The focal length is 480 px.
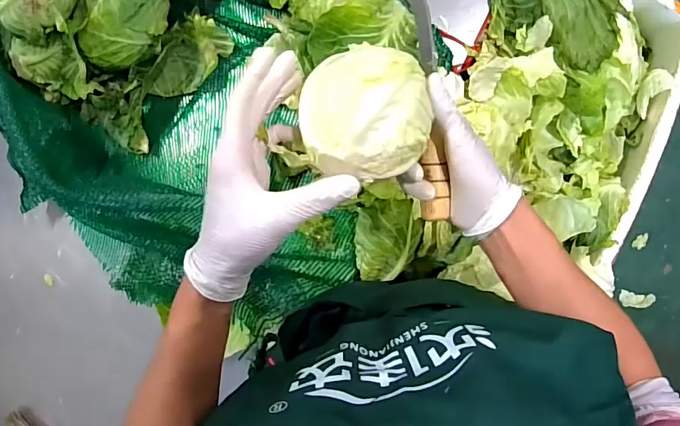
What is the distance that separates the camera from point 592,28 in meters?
0.60

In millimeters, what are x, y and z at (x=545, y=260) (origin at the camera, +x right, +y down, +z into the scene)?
(164, 43, 357)

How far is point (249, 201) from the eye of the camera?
0.31 meters

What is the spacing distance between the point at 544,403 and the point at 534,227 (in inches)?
6.48

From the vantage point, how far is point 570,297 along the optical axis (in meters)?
0.35

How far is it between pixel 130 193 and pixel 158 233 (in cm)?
6.6

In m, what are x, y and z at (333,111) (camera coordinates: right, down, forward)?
(-0.005, -0.070, 0.324)

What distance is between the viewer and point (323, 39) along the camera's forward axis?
22.18 inches

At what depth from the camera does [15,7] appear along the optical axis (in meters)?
0.45

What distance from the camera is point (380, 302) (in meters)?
0.47

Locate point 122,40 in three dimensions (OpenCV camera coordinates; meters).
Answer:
(-0.287, -0.218, 0.547)

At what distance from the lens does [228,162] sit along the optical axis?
316 millimetres

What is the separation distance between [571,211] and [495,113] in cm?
23.4

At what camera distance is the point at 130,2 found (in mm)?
515

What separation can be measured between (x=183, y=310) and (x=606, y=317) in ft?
1.08

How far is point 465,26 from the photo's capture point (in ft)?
1.94
